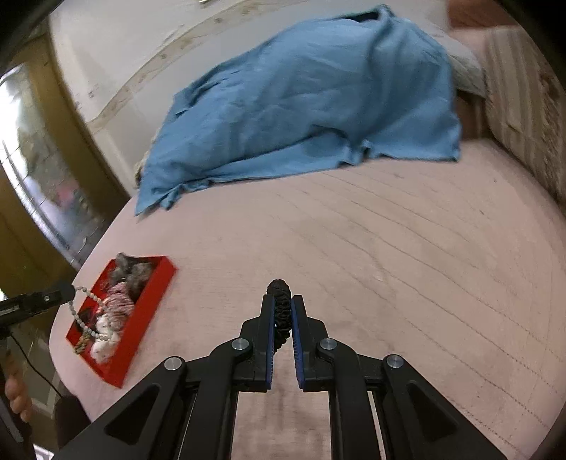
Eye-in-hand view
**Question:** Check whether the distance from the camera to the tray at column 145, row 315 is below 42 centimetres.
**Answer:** yes

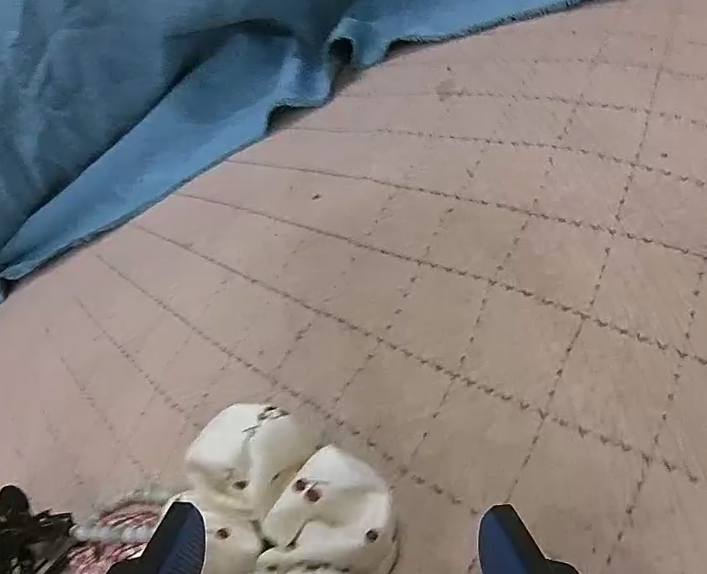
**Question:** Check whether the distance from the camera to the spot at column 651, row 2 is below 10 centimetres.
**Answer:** no

